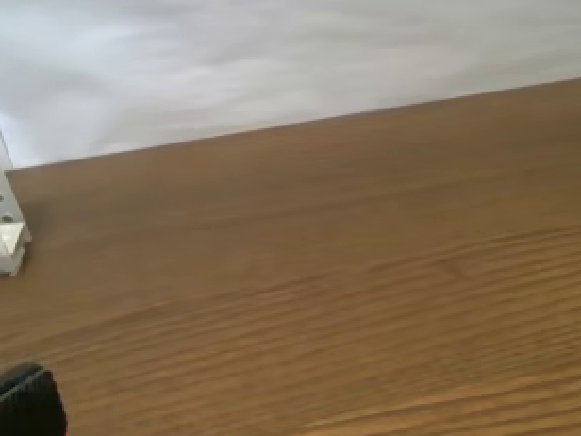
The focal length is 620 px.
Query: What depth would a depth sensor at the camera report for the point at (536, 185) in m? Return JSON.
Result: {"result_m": 0.478}
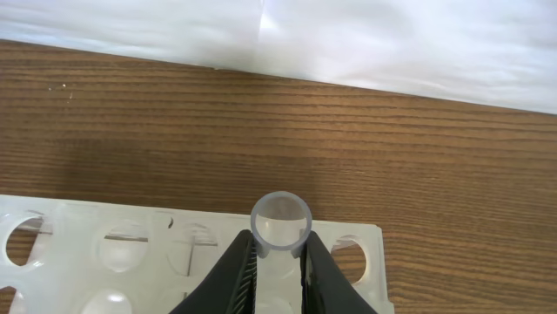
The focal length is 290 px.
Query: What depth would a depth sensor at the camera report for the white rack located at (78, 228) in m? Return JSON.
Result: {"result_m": 0.108}
